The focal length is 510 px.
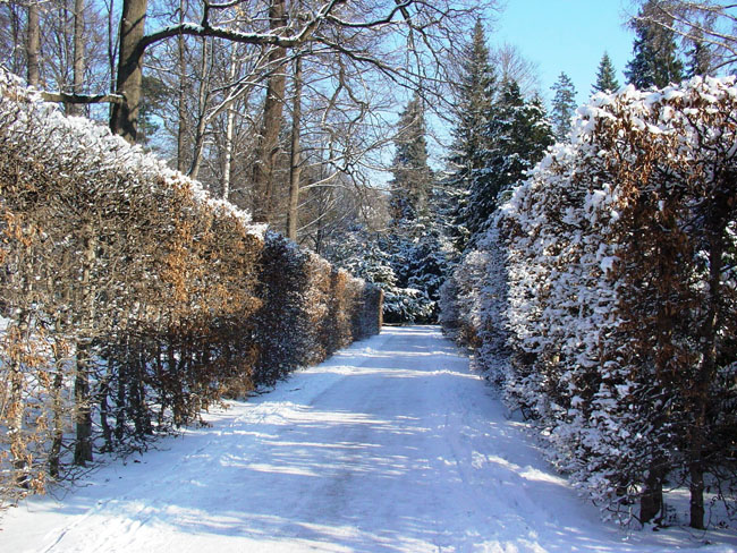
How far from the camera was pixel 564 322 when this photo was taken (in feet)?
15.7

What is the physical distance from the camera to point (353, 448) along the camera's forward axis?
20.6 feet

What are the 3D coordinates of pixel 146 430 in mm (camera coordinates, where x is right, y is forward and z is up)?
(-2435, 5629, -1688)

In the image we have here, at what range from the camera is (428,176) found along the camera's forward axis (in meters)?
14.6

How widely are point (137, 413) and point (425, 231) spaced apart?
42404 millimetres

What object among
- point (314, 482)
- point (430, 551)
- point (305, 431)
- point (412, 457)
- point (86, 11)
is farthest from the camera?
point (86, 11)

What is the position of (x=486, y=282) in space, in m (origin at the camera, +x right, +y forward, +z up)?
(2.73, 11.80, -0.14)

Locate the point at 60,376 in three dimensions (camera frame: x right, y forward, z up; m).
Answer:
(-2.50, 4.17, -0.82)

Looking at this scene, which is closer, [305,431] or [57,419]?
[57,419]

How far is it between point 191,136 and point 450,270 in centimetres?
2647

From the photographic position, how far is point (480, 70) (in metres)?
10.2

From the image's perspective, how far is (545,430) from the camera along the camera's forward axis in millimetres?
5949

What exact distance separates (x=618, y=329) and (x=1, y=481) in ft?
15.3

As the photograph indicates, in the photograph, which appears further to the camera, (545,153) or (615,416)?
(545,153)

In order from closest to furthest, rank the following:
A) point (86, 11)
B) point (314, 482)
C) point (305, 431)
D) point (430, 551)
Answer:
point (430, 551) → point (314, 482) → point (305, 431) → point (86, 11)

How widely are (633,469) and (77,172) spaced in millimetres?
5084

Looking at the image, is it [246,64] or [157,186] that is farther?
[246,64]

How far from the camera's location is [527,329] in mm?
6902

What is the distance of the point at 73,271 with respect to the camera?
434 cm

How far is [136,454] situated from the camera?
18.0ft

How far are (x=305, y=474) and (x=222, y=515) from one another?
3.96ft

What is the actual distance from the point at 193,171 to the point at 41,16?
373 inches

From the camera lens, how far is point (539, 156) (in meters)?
19.4
